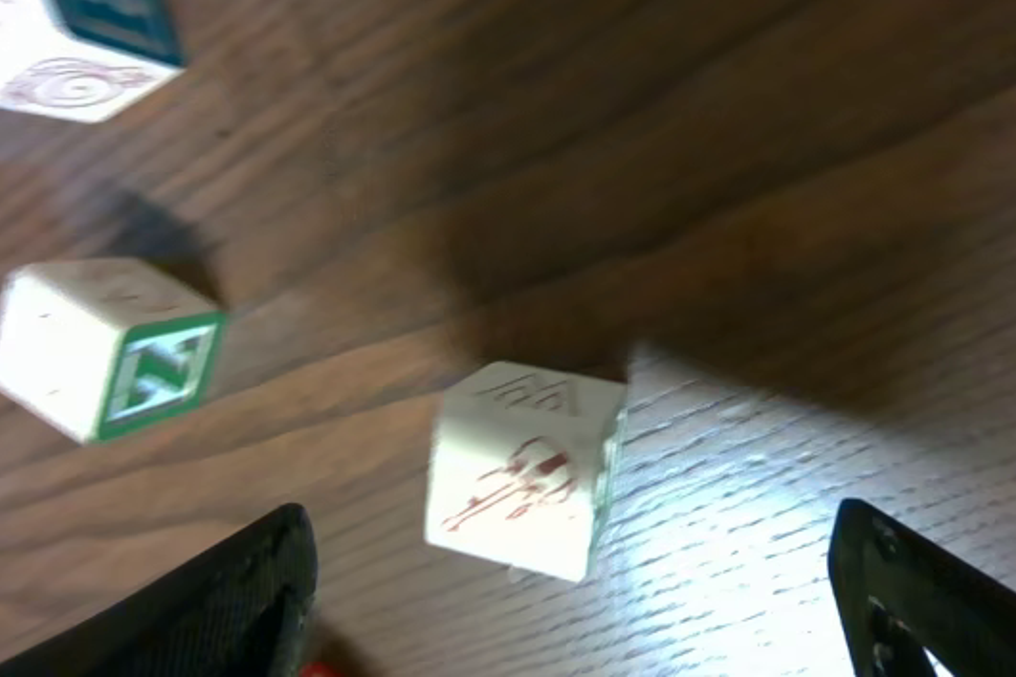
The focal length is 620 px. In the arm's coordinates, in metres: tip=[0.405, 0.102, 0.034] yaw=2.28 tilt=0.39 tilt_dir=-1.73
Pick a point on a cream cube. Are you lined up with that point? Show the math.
Cream cube: at (525, 467)
Going straight down, the gripper lands at: (581, 519)
Offset right in the image ≈ -0.010 m
Offset up in the image ≈ 0.008 m
Image right, in the arm's axes = (cos(yaw), sin(yaw)) = (cos(2.28), sin(2.28)) = (-0.651, 0.759)
Image up, in the arm's axes = (-sin(yaw), cos(yaw)) = (-0.759, -0.651)
Move = offset right · image right + offset up · image up = -0.010 · (-0.651, 0.759) + 0.008 · (-0.759, -0.651) = (0.000, -0.013) m
New position = tip + move = (0.405, 0.102) + (0.000, -0.013) = (0.405, 0.089) m
Length of the move = √(0.000² + (-0.013)²) = 0.013 m
Lined up (within 0.02 m)? 0.013 < 0.02, so yes
